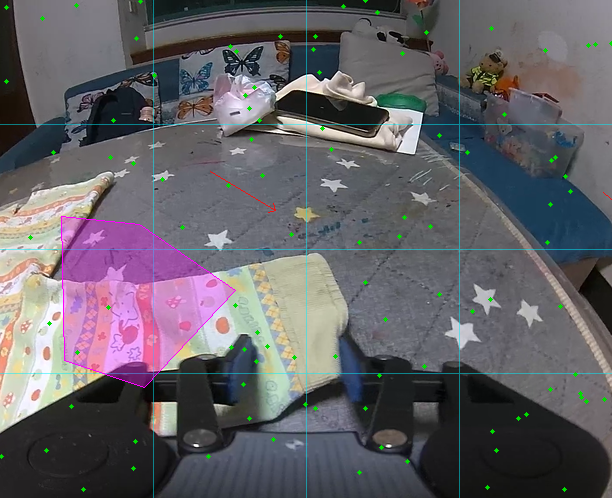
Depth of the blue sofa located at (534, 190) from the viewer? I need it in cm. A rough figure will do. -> The blue sofa located at (534, 190) sits about 95 centimeters away.
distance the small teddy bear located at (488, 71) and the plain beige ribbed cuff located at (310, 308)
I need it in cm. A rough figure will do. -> It's about 184 centimeters.
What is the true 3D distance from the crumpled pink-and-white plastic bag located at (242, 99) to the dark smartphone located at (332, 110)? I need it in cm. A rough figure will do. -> Looks like 13 centimeters.
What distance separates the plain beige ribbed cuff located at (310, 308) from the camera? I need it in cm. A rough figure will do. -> About 18 centimeters from the camera.
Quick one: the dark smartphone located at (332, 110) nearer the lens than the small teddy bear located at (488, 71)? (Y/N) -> Y
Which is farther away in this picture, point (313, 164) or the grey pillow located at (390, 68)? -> the grey pillow located at (390, 68)
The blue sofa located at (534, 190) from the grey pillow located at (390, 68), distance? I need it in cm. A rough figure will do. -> 106 centimeters or so.
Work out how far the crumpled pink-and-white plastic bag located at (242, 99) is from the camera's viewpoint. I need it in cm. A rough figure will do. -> Depth: 41 centimeters.
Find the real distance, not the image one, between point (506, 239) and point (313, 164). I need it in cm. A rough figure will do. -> Around 21 centimeters, point to point.
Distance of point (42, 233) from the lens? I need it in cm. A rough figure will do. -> Maybe 27 centimeters.
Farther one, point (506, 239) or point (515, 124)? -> That's point (515, 124).
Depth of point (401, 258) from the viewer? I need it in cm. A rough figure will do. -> Depth: 23 centimeters.
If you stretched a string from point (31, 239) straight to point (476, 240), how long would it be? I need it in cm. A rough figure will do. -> 44 centimeters
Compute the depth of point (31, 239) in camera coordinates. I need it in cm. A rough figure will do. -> About 26 centimeters.
